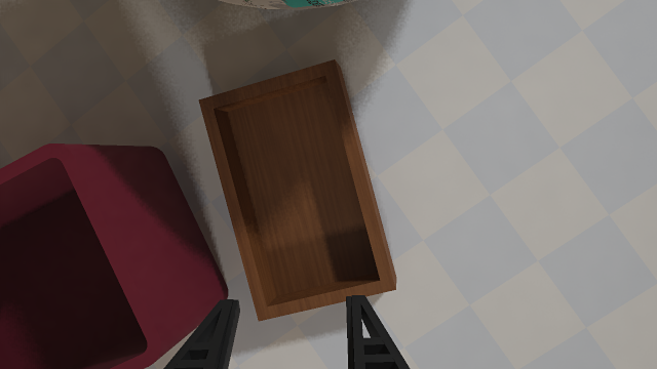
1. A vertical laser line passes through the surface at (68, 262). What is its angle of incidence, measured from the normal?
0 deg.
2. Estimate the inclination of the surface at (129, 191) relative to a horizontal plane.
90 deg.
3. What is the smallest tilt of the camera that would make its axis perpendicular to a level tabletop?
9 deg.
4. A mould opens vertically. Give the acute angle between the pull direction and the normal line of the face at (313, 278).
0 deg.
